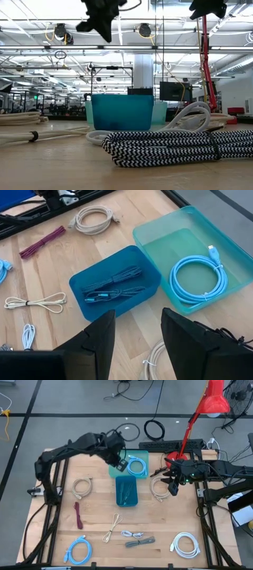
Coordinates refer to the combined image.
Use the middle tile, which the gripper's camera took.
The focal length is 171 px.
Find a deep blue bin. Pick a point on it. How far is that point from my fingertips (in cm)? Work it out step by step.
Where the fingertips would meet: pixel (137, 315), depth ~ 10.9 cm
Deep blue bin: pixel (109, 285), depth ~ 44.6 cm
Ahead = object depth - fingertip depth = 44.6 - 10.9 = 33.7 cm
Right of the fingertips ~ -3.8 cm
Down from the fingertips ~ -2.2 cm
Straight-line distance = sqrt(ahead**2 + right**2 + down**2) = sqrt(33.7**2 + (-3.8)**2 + (-2.2)**2) = 34.0 cm
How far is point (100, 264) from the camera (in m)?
0.415
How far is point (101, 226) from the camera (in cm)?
54.0
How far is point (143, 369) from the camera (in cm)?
34.3
